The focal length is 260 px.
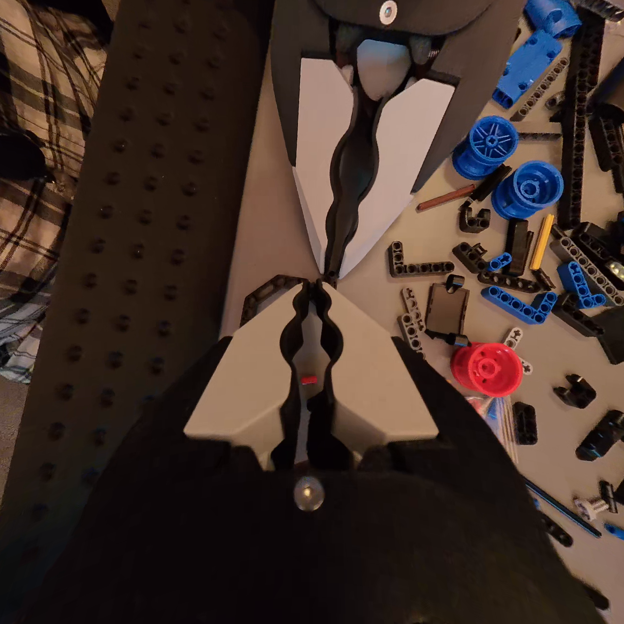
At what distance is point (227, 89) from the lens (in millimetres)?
168

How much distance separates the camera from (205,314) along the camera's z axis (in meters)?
0.160

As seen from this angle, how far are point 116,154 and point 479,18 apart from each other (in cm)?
19.3

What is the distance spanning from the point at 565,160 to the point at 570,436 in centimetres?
18.0

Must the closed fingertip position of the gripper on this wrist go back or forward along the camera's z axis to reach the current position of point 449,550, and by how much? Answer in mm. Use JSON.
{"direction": "back", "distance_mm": 110}

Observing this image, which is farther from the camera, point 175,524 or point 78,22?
point 78,22

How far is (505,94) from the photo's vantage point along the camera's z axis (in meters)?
0.181

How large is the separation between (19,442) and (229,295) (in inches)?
5.46

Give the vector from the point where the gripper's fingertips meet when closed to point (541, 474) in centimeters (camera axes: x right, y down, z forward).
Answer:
(14.2, 11.6, 1.0)

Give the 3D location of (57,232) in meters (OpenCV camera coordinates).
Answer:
(-0.209, -0.066, 0.215)

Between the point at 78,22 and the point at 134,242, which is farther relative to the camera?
the point at 78,22

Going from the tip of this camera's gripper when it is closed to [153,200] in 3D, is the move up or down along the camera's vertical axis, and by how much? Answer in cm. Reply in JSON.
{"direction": "up", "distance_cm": 5.3}

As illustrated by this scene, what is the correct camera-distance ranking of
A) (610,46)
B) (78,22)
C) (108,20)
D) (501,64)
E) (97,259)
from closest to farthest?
(501,64) < (97,259) < (610,46) < (78,22) < (108,20)

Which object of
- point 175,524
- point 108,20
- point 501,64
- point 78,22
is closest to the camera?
point 175,524

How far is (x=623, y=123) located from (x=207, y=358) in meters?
0.300

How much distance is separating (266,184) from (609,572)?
323 millimetres

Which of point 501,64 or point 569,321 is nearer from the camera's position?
point 501,64

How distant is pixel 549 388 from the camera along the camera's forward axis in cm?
16.8

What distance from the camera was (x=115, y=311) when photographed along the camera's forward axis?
153mm

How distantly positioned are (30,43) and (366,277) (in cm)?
29.5

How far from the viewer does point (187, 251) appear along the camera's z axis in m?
0.157

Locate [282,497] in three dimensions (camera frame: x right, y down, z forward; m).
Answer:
(-0.005, 0.035, 0.049)

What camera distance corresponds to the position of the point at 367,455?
59 mm

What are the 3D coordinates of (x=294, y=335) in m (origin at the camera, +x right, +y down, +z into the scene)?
(-0.007, 0.009, 0.102)

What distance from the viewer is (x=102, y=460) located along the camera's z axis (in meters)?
0.144

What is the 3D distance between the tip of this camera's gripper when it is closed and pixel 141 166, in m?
0.130

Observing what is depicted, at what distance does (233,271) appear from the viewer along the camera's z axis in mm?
176
